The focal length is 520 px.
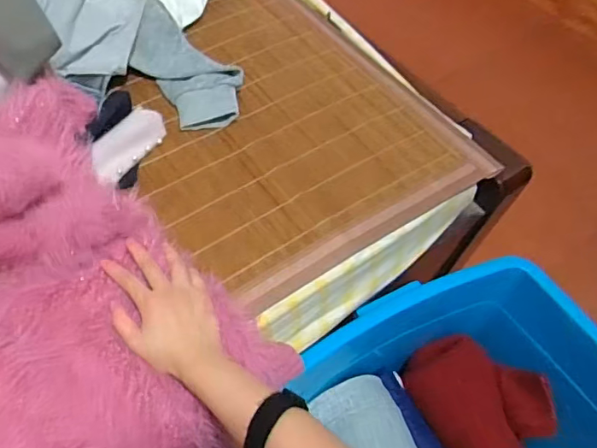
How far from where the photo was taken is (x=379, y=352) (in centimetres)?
90.0

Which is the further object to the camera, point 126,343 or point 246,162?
point 246,162

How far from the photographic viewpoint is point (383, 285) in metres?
0.694

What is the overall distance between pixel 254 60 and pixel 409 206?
1.047ft

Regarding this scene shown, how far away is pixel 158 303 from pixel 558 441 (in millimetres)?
715

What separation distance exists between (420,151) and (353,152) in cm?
8.6

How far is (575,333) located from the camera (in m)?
0.787

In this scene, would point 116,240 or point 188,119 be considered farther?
point 188,119

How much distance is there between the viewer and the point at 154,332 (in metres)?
0.492

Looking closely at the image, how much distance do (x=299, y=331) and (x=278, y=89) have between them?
347 millimetres

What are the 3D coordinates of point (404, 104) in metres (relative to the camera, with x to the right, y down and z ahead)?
(0.140, -0.160, 0.742)

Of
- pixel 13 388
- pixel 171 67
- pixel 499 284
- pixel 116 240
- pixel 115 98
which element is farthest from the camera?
pixel 499 284

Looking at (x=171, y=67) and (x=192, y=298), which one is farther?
(x=171, y=67)

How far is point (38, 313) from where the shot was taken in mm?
476

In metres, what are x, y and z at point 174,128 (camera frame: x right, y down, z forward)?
(-0.169, -0.128, 0.692)

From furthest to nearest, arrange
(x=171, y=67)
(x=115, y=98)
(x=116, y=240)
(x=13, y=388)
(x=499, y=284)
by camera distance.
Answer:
(x=499, y=284)
(x=171, y=67)
(x=115, y=98)
(x=116, y=240)
(x=13, y=388)

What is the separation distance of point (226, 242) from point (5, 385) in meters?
0.277

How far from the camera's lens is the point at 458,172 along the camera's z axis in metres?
0.679

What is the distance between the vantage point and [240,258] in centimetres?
59.2

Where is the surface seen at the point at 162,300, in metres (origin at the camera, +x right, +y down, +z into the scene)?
(-0.138, 0.077, 0.504)

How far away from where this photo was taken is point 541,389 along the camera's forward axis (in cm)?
83.3

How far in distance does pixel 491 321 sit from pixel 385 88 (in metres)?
0.417

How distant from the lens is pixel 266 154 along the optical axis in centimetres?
67.7
